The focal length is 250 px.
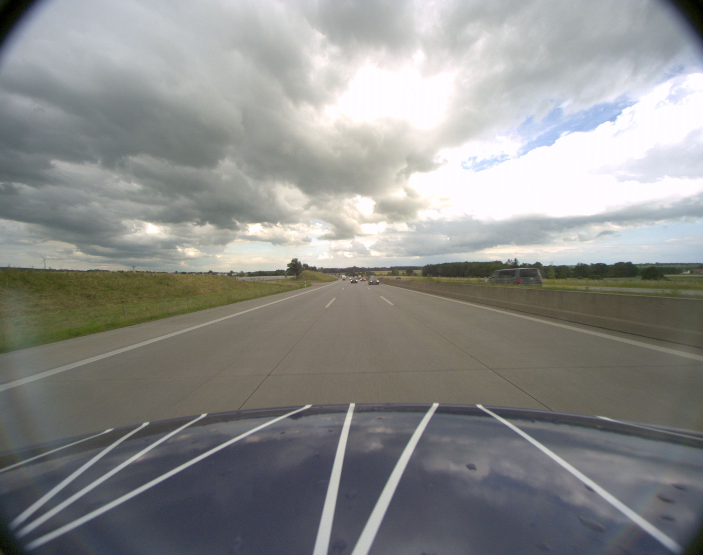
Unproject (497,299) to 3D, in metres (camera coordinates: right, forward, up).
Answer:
(6.59, 11.22, -0.88)

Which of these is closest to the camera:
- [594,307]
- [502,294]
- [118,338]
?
[594,307]

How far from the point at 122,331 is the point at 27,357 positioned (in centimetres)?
281

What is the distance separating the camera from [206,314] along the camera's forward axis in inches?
489

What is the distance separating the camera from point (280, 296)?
22817mm

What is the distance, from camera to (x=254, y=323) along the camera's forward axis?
374 inches

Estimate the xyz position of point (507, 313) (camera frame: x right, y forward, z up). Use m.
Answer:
(6.19, 9.89, -1.34)

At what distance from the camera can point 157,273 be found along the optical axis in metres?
42.5

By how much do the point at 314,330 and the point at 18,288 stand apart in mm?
33122

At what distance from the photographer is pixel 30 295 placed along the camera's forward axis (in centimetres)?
2277

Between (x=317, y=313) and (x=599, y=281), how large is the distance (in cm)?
1516

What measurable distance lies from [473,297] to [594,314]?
6.81 m

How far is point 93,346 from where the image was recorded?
6727mm

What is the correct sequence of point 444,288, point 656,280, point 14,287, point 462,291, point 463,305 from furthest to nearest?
point 656,280
point 14,287
point 444,288
point 462,291
point 463,305

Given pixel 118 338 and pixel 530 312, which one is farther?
pixel 530 312

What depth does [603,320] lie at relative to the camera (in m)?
6.41

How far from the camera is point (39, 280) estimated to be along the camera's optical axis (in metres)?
25.6

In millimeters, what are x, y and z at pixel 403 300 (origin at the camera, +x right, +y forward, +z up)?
(3261, 16051, -1324)

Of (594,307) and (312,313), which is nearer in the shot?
(594,307)

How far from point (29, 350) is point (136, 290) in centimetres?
3487

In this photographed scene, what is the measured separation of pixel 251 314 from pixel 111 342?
5.33 m

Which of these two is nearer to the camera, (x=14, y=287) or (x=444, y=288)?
(x=444, y=288)

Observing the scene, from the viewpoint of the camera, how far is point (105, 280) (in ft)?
106
